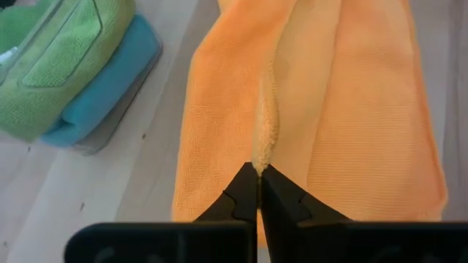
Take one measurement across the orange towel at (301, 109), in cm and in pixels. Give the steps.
True span ≈ 18.4 cm
Opposite edges: (184, 110), (427, 109)
Span in the image = √((427 − 184)² + (110 − 109)²) = 243 px
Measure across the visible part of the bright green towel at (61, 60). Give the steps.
True span ≈ 5.9 cm
Opposite edges: (29, 34), (88, 82)
Span in the image = √((88 − 29)² + (82 − 34)²) = 76 px
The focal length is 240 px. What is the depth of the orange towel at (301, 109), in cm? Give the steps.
Depth = focal length × true span ÷ span in the image = 240 × 18.4 ÷ 243 = 18.2 cm
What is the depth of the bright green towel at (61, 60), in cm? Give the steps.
Depth = focal length × true span ÷ span in the image = 240 × 5.9 ÷ 76 = 18.6 cm
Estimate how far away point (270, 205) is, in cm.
7.9
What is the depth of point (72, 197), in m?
0.22
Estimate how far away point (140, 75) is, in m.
0.24
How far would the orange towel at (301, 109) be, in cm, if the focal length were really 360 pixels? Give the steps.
Depth = focal length × true span ÷ span in the image = 360 × 18.4 ÷ 243 = 27.3 cm
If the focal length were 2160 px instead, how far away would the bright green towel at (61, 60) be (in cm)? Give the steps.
Depth = focal length × true span ÷ span in the image = 2160 × 5.9 ÷ 76 = 167.7 cm
